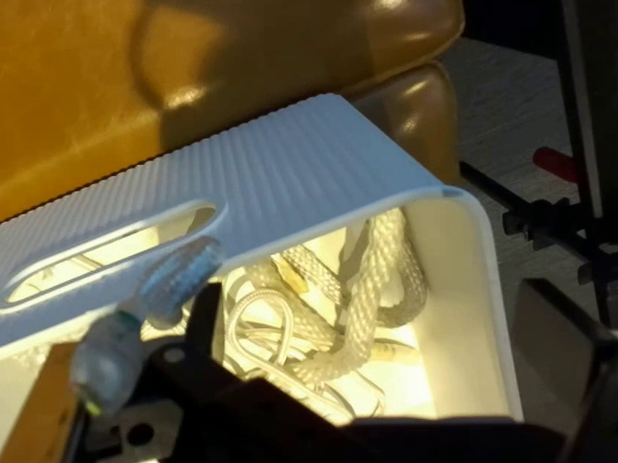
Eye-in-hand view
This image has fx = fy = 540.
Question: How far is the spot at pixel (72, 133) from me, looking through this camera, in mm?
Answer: 319 mm

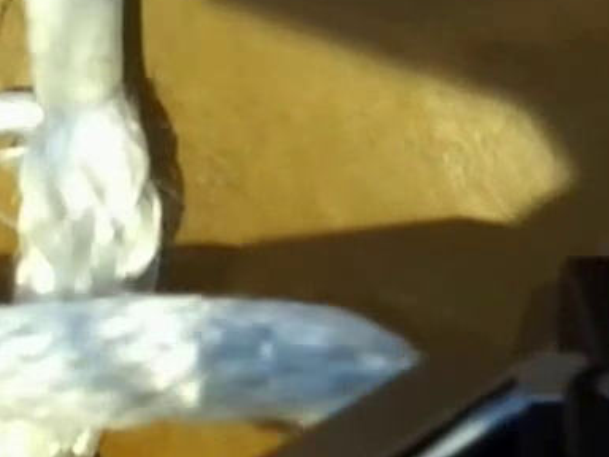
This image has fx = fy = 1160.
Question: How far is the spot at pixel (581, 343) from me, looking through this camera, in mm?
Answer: 146 mm

